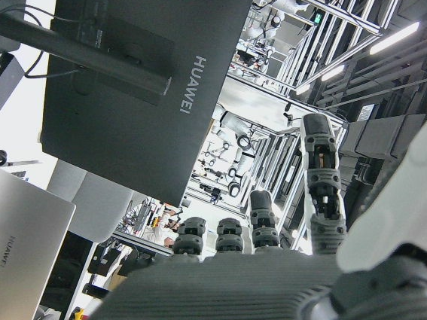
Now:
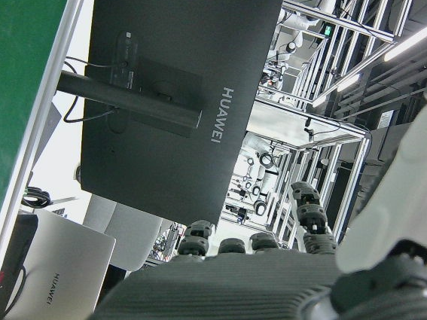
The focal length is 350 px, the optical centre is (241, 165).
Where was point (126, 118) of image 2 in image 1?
[93, 79]
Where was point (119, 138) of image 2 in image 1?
[84, 100]
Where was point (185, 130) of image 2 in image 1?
[154, 97]
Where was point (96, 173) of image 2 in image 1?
[59, 135]
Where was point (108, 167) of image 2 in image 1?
[72, 130]
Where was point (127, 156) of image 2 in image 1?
[92, 119]
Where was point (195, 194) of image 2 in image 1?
[161, 165]
